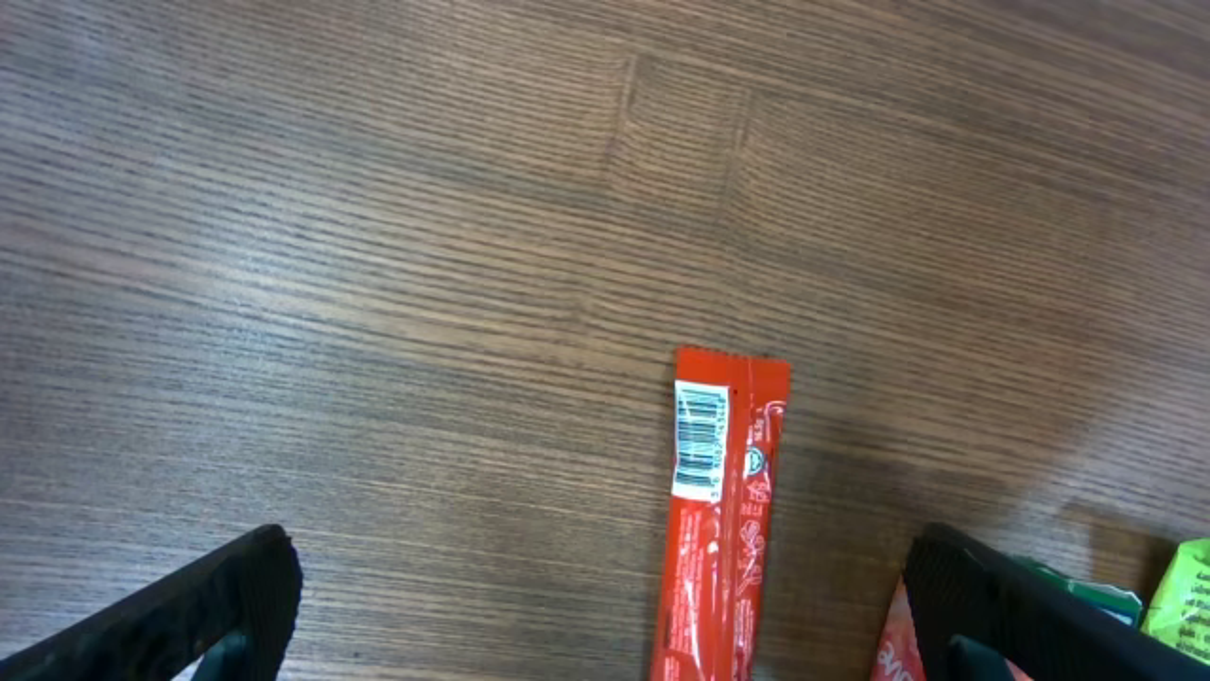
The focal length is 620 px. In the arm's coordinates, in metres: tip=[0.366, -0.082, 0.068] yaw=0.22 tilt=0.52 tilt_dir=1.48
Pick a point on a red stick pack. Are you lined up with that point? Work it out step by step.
Red stick pack: pixel (732, 388)
Where the gripper would land: (556, 471)
Gap right in the image ≈ 0.050 m
Gap up in the image ≈ 0.024 m
Image right, in the arm's axes = (cos(yaw), sin(yaw)) = (cos(0.22), sin(0.22)) = (0.976, 0.218)
Image up, in the arm's axes = (-sin(yaw), cos(yaw)) = (-0.218, 0.976)
Move = gap right * image right + gap up * image up = 0.050 * (0.976, 0.218) + 0.024 * (-0.218, 0.976) = (0.044, 0.034) m
Goal = tip + move = (0.366, -0.082) + (0.044, 0.034) = (0.410, -0.048) m
Length of the move = sqrt(0.044^2 + 0.034^2) = 0.056 m
Lined up (within 0.02 m)? 0.056 >= 0.02, so no
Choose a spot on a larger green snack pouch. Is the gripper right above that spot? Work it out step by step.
Larger green snack pouch: pixel (1178, 613)
Where the gripper would land: (556, 471)
Gap right in the image ≈ 0.196 m
Gap up in the image ≈ -0.046 m
Image right, in the arm's axes = (cos(yaw), sin(yaw)) = (cos(0.22), sin(0.22)) = (0.976, 0.218)
Image up, in the arm's axes = (-sin(yaw), cos(yaw)) = (-0.218, 0.976)
Move = gap right * image right + gap up * image up = 0.196 * (0.976, 0.218) + (-0.046) * (-0.218, 0.976) = (0.201, -0.002) m
Goal = tip + move = (0.366, -0.082) + (0.201, -0.002) = (0.567, -0.084) m
Length of the move = sqrt(0.201^2 + (-0.002)^2) = 0.201 m
Lined up (within 0.02 m)? 0.201 >= 0.02, so no
